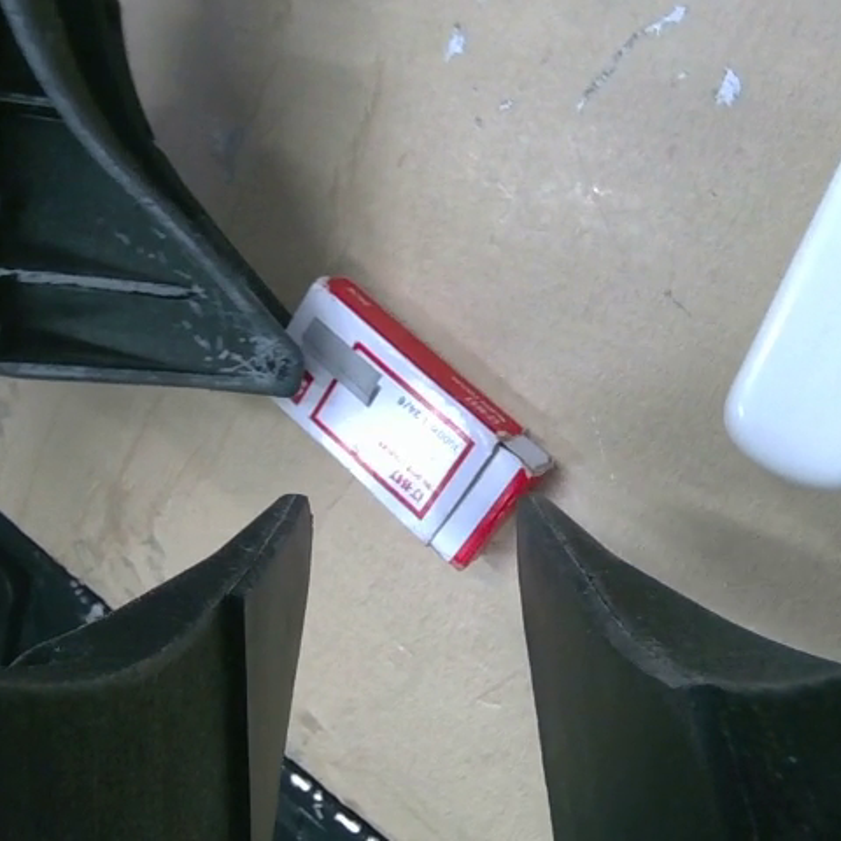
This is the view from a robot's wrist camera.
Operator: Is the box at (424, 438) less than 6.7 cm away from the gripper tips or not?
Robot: Yes.
